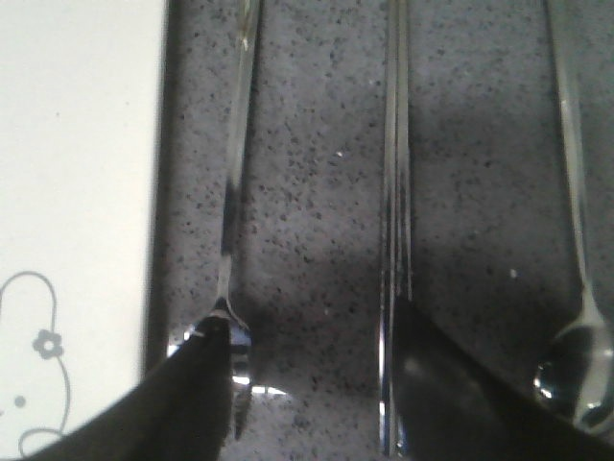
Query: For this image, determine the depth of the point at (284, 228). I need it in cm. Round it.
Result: 19 cm.
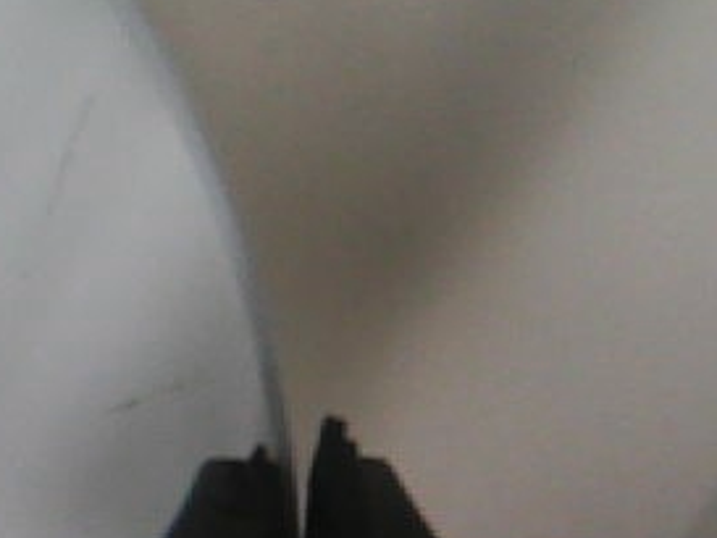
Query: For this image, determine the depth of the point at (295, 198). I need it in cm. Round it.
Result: 22 cm.
